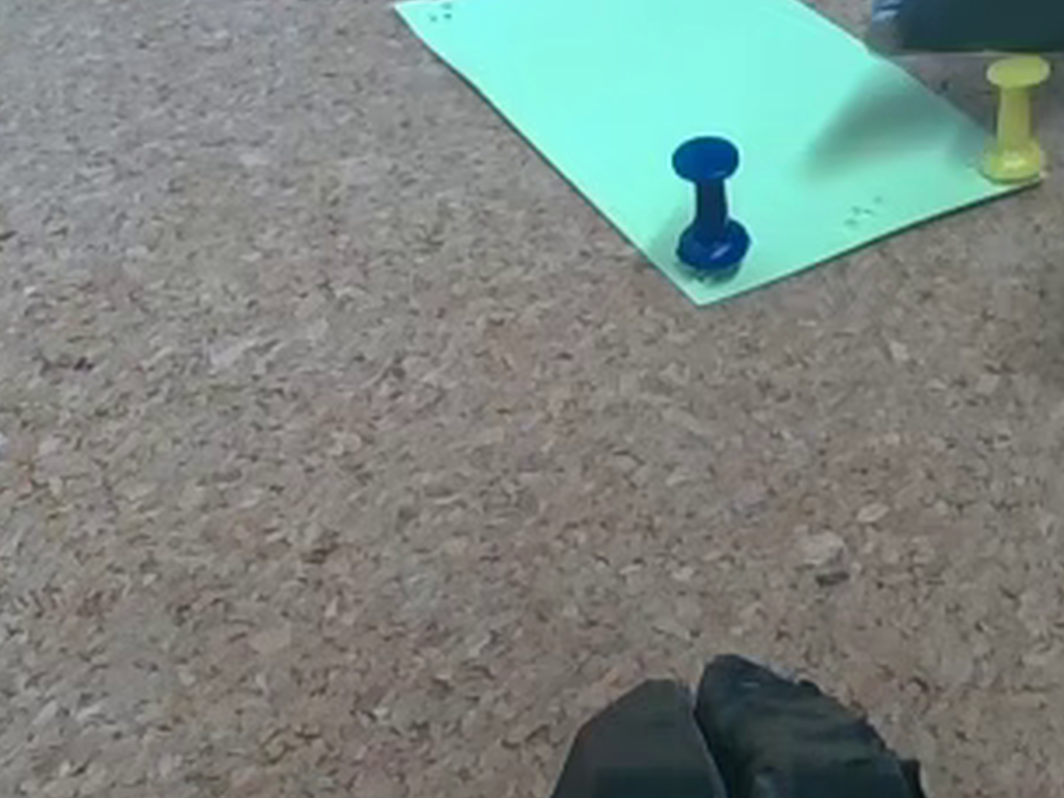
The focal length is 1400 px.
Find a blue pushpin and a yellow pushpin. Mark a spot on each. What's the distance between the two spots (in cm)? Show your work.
Blue pushpin: pixel (705, 204), depth ≈ 14.3 cm
Yellow pushpin: pixel (1013, 113), depth ≈ 15.7 cm
Difference across the image ≈ 3.9 cm
Depth difference = 15.7 − 14.3 = 1.4 cm
Straight-line distance = √(difference across the image² + depth difference²) = √(3.9² + 1.4²) = 4.1 cm
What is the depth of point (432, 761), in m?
0.106
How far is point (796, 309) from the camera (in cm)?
14.6
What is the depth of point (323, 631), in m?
0.115
